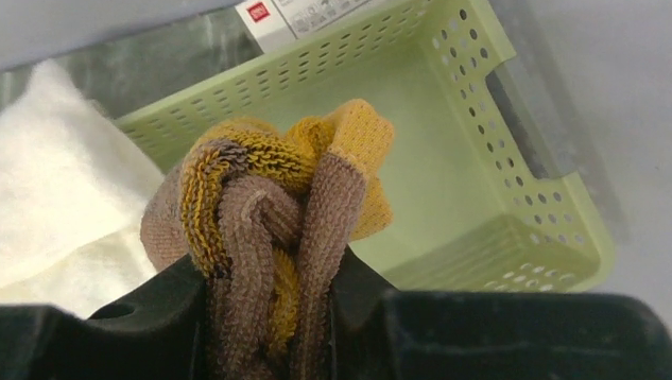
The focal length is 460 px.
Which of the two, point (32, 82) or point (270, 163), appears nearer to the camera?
point (270, 163)

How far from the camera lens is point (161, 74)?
349mm

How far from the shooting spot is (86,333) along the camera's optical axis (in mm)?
41

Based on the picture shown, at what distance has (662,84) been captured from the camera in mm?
254

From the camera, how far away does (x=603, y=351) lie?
0.110 feet

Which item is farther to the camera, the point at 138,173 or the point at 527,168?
the point at 527,168

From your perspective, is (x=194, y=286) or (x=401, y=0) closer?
(x=194, y=286)

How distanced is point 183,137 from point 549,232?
26.1 centimetres

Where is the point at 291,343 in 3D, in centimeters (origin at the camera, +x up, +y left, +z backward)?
(-3.1, 0.9, -9.5)

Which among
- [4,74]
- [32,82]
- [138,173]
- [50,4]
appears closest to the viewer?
[138,173]

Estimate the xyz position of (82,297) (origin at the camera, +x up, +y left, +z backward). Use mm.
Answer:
(-59, 138, -241)

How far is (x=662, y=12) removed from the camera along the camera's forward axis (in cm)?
23.9

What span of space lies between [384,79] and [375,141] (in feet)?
0.865

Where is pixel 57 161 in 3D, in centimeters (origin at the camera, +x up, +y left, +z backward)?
(1.5, 14.6, -22.9)

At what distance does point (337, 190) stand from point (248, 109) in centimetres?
24.4

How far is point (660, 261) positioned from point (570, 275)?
0.168ft

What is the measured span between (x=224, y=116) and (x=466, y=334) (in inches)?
11.73

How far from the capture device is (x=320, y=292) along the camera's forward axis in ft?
0.313

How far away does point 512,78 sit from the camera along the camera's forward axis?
296mm

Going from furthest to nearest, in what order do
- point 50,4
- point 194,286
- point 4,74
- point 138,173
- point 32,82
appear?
1. point 4,74
2. point 50,4
3. point 32,82
4. point 138,173
5. point 194,286

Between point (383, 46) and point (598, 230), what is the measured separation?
7.40 inches

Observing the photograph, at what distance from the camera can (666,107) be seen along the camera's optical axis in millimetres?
257

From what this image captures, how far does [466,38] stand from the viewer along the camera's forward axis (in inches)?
12.44
